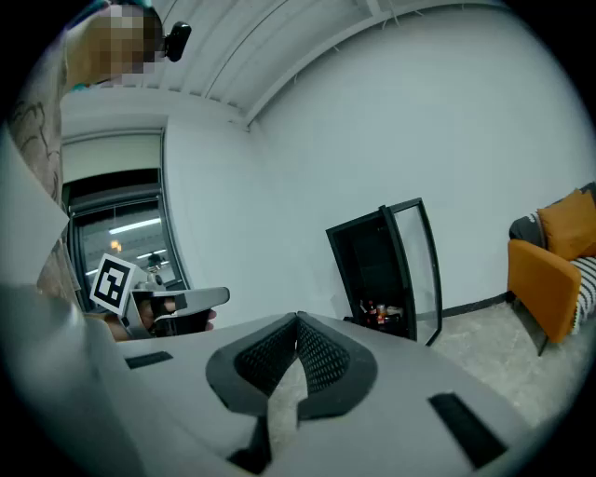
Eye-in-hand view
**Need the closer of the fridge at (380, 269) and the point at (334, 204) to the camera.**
the fridge at (380, 269)

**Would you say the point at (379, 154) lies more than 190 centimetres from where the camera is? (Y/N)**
N

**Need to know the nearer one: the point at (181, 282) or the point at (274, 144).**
the point at (181, 282)

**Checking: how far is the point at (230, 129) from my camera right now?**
130.3 centimetres

